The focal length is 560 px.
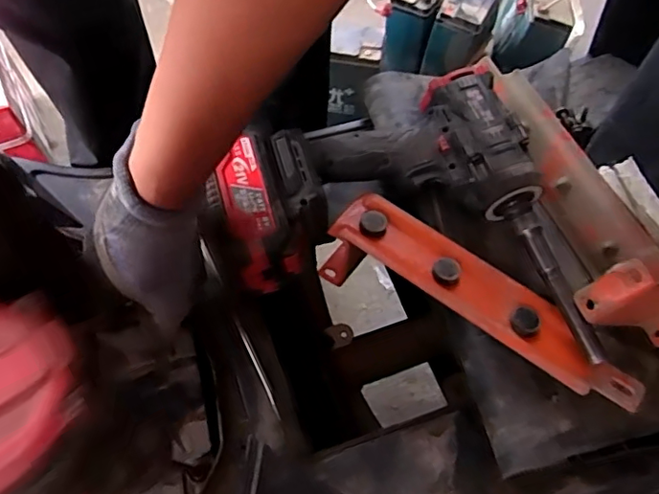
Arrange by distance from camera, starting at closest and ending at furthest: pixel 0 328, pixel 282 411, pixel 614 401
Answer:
1. pixel 0 328
2. pixel 614 401
3. pixel 282 411

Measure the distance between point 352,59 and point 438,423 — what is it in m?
0.63

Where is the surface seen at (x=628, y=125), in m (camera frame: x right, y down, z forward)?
(0.233, -0.094, 0.435)

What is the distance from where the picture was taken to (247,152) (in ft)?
1.36

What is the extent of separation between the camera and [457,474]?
391 mm

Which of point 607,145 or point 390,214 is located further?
point 607,145

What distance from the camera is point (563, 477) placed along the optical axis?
1.265 feet

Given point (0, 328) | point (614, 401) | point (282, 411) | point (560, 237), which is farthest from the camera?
point (560, 237)

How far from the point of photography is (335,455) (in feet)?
1.29

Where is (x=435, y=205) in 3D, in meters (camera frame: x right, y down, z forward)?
(0.085, -0.033, 0.449)

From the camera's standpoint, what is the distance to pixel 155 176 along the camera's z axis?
0.32m

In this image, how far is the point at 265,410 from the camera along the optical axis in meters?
0.40

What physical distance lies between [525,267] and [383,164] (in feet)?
0.44

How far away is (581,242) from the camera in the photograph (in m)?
0.44

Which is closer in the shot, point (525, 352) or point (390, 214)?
point (525, 352)

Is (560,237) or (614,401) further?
(560,237)

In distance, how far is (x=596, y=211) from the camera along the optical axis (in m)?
0.43

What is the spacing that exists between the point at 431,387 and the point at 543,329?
38.3cm

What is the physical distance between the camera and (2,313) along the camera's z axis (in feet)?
0.53

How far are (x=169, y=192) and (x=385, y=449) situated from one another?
230 millimetres

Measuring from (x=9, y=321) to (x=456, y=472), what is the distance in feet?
1.06

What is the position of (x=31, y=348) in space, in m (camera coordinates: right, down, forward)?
(-0.082, 0.028, 0.157)

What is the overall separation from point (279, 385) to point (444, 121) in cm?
23.8
